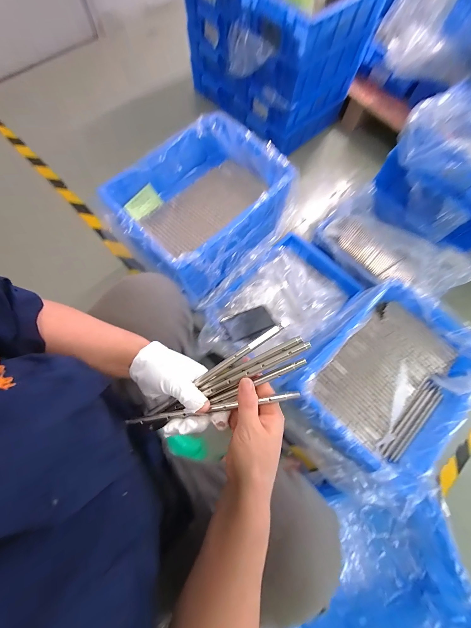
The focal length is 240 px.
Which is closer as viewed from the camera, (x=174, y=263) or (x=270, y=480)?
(x=270, y=480)

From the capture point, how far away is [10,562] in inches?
5.25

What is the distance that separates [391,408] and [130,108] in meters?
1.663

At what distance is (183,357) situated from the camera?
30.1 centimetres

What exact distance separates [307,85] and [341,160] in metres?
0.390

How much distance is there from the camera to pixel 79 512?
0.173 metres

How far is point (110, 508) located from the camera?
0.193 metres

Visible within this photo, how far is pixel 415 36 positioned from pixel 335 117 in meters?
0.321

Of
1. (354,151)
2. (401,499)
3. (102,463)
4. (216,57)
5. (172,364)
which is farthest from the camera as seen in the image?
(354,151)

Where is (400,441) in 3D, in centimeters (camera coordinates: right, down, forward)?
(37.7, 29.1, 54.8)

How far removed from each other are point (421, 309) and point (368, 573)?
26.66 inches

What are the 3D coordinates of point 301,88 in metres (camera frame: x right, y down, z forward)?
(0.219, -0.757, 0.804)

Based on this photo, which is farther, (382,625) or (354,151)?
(354,151)

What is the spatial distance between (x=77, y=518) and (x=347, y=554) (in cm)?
76.2

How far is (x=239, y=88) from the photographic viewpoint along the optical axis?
3.021ft

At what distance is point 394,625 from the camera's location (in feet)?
1.738

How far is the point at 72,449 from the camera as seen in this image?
192 mm

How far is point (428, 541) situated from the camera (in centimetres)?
58.8

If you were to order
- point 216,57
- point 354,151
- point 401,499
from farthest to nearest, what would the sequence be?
1. point 354,151
2. point 216,57
3. point 401,499

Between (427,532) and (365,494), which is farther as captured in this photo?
(427,532)

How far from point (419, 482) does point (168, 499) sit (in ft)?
1.604

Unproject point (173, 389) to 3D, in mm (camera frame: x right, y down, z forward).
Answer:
(-68, 84, 264)

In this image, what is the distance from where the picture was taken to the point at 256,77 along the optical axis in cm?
84.4
